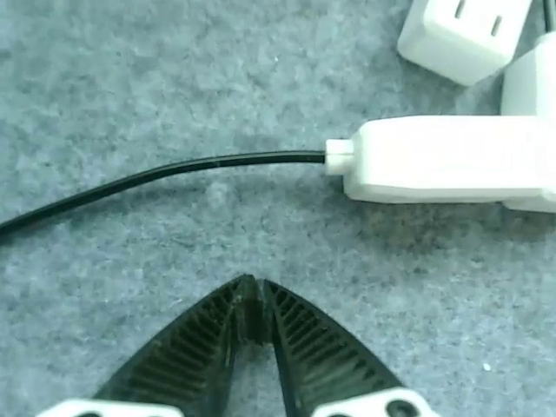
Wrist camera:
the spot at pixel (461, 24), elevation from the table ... 1.9 cm.
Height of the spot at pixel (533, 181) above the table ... 2.6 cm.
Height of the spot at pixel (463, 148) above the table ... 2.6 cm.
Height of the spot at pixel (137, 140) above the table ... 0.0 cm.
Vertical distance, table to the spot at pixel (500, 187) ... 2.6 cm.
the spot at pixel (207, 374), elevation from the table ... 3.5 cm.
